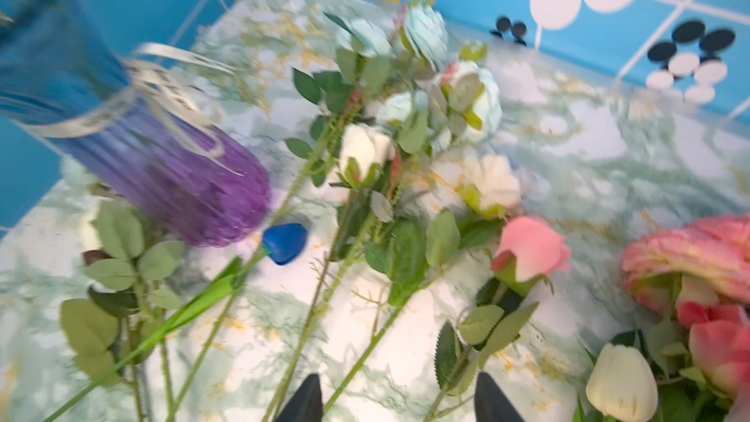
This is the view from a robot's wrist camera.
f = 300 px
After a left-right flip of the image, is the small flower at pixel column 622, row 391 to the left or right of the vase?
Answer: left
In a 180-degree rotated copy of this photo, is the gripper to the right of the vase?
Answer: no
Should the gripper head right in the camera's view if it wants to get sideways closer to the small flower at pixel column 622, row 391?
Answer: yes
